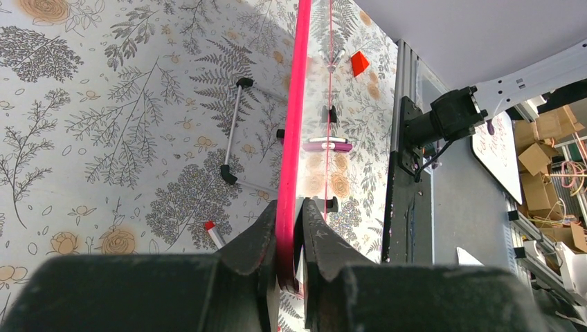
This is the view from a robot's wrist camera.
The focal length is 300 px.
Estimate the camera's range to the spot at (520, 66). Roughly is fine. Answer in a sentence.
The camera is separated from the spot at (520, 66) by 80 cm.
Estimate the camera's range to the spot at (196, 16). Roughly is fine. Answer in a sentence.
The camera is separated from the spot at (196, 16) by 40 cm.
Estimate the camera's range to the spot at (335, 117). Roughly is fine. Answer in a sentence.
The camera is separated from the spot at (335, 117) by 51 cm.
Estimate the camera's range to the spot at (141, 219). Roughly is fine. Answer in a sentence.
The camera is separated from the spot at (141, 219) by 29 cm.
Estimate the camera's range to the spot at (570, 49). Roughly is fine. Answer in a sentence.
The camera is separated from the spot at (570, 49) by 45 cm.
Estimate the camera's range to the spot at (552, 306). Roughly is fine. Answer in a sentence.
The camera is separated from the spot at (552, 306) by 85 cm.
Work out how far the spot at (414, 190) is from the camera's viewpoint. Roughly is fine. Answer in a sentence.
The range from the camera to the spot at (414, 190) is 59 cm.
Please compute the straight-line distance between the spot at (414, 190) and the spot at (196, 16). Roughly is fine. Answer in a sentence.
A string stretched from the spot at (414, 190) to the spot at (196, 16) would measure 48 cm.
